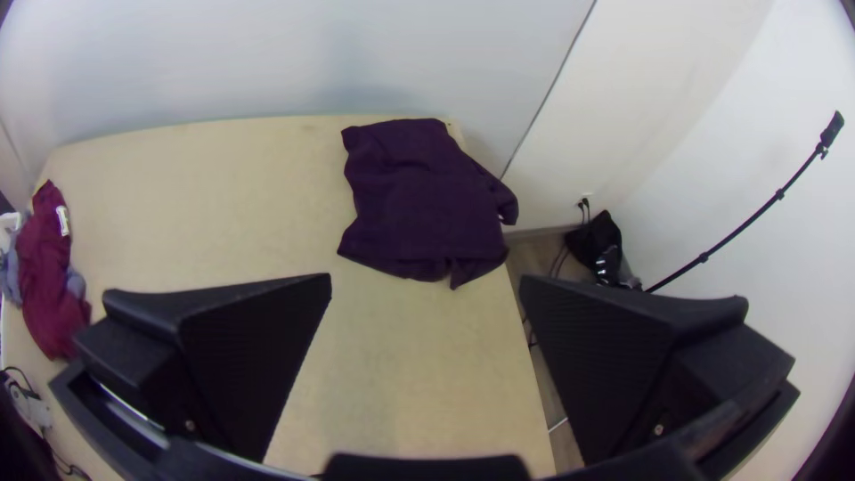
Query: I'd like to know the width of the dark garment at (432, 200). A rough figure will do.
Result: It measures about 27 centimetres.
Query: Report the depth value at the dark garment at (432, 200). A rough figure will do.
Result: Maybe 46 centimetres.
